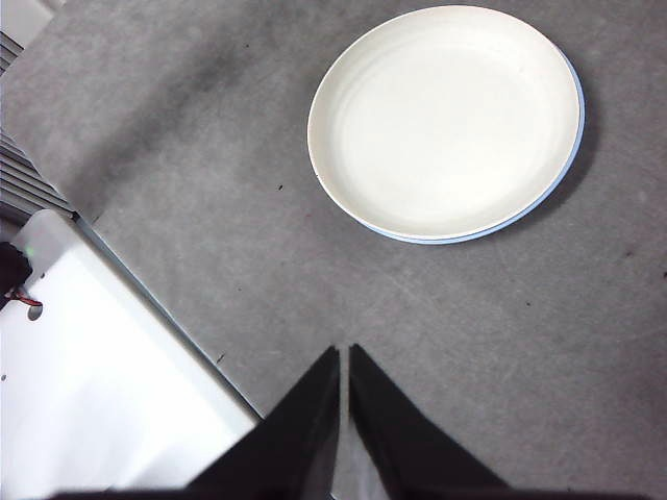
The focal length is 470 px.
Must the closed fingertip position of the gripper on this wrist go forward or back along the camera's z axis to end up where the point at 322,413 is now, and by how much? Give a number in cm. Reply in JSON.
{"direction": "back", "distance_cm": 3.6}

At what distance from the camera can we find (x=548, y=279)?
1.062 feet

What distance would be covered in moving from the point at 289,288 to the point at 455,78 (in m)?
0.22

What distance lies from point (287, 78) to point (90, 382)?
0.34 metres

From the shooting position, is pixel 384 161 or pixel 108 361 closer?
pixel 384 161

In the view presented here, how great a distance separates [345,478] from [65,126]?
503 mm

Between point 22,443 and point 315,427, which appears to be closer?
point 315,427

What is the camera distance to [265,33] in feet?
1.63

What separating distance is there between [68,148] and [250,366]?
0.36m

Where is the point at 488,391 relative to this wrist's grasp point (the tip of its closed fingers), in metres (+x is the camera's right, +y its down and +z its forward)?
(0.096, 0.065, 0.191)

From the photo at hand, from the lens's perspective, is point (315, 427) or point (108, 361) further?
point (108, 361)

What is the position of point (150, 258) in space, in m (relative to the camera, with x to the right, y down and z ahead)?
(-0.181, 0.010, 0.448)

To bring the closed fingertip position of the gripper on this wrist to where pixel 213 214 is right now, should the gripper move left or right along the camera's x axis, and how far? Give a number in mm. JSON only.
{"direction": "left", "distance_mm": 122}

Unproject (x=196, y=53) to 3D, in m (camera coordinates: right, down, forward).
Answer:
(-0.160, -0.216, 0.521)

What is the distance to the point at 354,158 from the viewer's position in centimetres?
39.9

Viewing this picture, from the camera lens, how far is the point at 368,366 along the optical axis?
0.11m

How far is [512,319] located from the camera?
323 mm

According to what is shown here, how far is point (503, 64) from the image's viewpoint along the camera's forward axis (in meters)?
0.38

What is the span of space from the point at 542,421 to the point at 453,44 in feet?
0.99

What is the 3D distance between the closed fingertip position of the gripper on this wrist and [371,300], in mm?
241

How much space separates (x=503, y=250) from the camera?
13.41 inches

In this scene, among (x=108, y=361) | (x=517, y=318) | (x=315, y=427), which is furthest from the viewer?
(x=108, y=361)

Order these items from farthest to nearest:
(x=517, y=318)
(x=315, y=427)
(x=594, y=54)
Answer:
(x=594, y=54) > (x=517, y=318) > (x=315, y=427)

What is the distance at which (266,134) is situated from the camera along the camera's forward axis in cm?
45.2

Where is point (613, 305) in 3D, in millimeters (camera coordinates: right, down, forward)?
(175, 37, 305)

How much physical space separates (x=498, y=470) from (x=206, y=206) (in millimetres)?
325

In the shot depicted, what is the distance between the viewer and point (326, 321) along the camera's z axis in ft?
1.21
